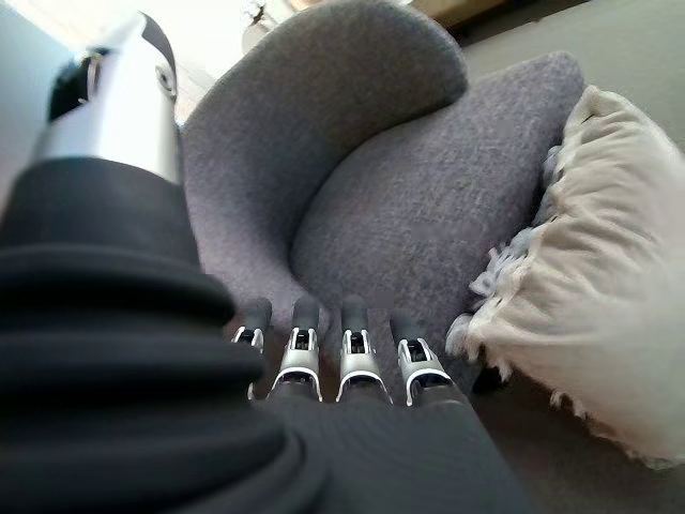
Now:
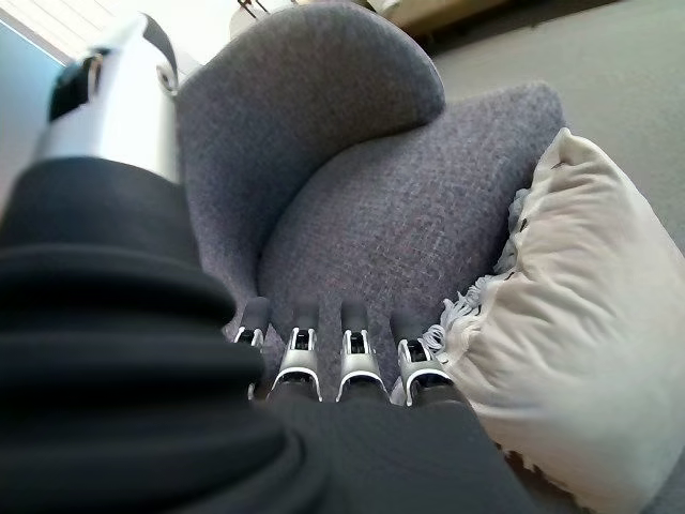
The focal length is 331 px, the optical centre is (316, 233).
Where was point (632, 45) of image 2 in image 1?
[636, 28]
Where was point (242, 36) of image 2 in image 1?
[270, 36]
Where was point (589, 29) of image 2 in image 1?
[592, 18]
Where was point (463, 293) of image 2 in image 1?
[507, 244]
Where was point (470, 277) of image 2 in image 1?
[511, 231]
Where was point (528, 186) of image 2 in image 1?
[560, 143]
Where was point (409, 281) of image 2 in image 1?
[454, 236]
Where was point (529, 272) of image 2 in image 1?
[572, 212]
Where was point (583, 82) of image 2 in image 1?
[592, 66]
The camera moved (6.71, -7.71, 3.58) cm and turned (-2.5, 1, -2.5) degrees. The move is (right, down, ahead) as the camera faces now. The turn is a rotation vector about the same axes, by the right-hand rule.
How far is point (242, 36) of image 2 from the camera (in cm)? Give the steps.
Match in image 1: (270, 36)
Lens distortion: too large to triangulate
Depth: about 82.9 cm
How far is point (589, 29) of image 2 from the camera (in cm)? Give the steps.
Match in image 1: (592, 18)
Lens distortion: too large to triangulate
Depth: about 107.9 cm
